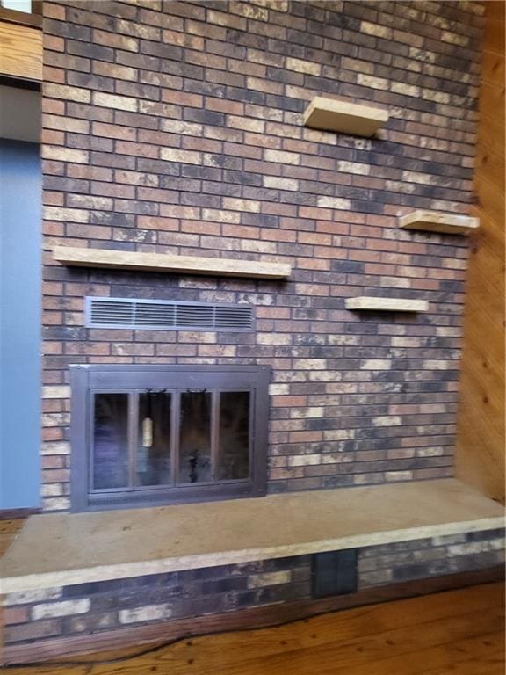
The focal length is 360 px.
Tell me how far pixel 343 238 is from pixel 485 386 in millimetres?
991

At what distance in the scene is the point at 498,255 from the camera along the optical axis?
5.57ft

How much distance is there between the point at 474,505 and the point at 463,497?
0.07 m

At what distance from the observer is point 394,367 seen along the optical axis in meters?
1.78

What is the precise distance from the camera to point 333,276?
5.47 ft

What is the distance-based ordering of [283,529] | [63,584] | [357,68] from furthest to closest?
[357,68] → [283,529] → [63,584]

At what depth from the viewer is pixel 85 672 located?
1214 mm

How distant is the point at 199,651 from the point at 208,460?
0.65m

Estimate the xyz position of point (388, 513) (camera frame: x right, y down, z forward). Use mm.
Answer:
(570, 739, 1521)

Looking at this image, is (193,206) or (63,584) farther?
(193,206)

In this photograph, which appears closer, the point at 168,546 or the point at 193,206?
the point at 168,546

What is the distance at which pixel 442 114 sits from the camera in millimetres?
1765

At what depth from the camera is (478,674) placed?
4.28ft

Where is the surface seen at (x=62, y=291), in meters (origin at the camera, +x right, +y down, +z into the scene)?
(-0.73, -0.18, 1.38)

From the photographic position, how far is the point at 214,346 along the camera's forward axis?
155 centimetres

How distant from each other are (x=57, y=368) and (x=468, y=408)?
1.90 meters

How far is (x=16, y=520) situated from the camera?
65.1 inches

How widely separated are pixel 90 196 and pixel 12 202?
2.26 ft

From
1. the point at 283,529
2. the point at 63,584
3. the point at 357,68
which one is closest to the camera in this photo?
the point at 63,584

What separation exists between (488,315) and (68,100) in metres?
2.01

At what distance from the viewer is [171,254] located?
1476 millimetres

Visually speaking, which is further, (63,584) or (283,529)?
(283,529)

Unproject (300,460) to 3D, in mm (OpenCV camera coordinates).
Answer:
(218, 563, 1653)
